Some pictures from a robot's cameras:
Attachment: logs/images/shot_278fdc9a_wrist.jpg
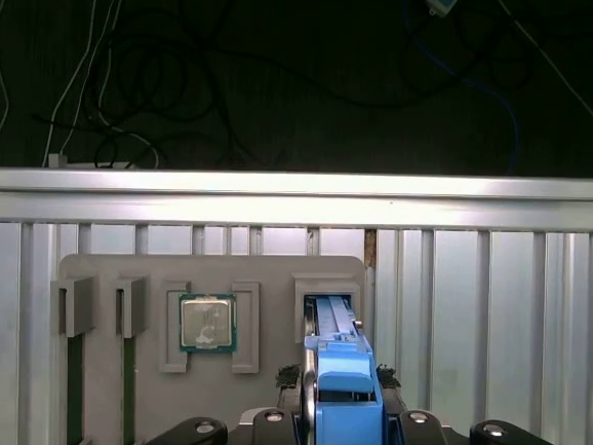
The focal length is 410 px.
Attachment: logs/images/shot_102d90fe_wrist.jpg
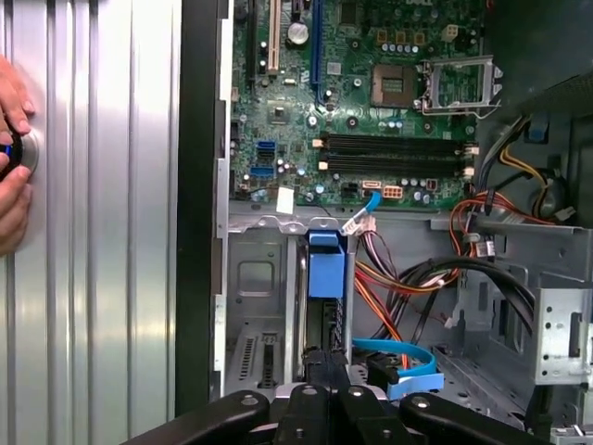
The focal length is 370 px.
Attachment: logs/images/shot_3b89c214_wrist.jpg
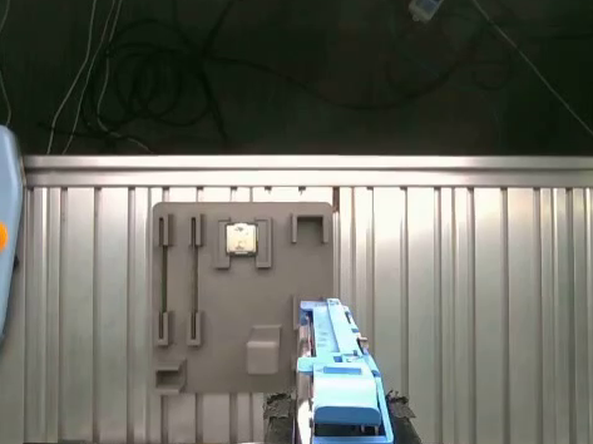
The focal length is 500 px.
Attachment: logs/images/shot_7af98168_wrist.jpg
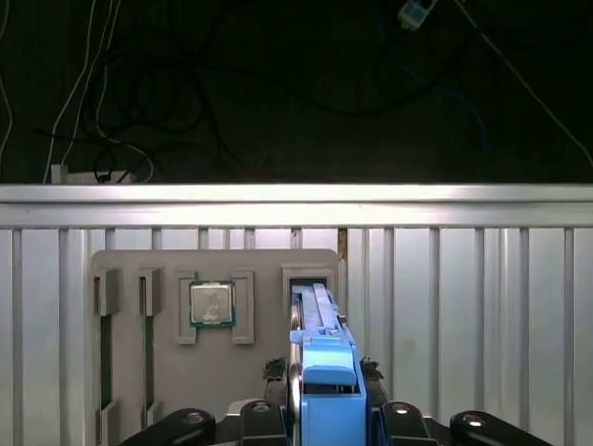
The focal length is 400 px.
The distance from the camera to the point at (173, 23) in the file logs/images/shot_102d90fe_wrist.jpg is 358 mm.
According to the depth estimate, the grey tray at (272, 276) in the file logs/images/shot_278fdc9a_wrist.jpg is 275 mm from the camera.
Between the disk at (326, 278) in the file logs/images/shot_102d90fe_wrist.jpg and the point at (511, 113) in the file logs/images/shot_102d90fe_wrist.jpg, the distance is 267 mm.
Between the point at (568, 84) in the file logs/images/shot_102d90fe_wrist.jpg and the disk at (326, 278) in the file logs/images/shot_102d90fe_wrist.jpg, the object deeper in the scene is the point at (568, 84) in the file logs/images/shot_102d90fe_wrist.jpg.
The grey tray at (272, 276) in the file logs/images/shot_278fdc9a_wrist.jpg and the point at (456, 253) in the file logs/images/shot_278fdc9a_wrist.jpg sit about 129 mm from each other.
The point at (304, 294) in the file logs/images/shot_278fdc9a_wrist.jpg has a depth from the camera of 243 mm.
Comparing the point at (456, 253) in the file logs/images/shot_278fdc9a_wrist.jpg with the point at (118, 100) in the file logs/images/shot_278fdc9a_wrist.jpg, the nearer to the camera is the point at (456, 253) in the file logs/images/shot_278fdc9a_wrist.jpg.
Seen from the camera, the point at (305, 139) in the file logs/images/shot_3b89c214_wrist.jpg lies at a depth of 1413 mm.
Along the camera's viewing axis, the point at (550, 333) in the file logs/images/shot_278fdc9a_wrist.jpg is 283 mm out.
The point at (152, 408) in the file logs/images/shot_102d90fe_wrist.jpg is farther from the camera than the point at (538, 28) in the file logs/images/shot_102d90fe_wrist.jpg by 84 mm.
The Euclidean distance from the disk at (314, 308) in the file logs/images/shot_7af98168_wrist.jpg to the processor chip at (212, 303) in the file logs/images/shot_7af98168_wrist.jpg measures 139 mm.
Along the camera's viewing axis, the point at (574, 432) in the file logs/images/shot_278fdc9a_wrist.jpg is 283 mm out.
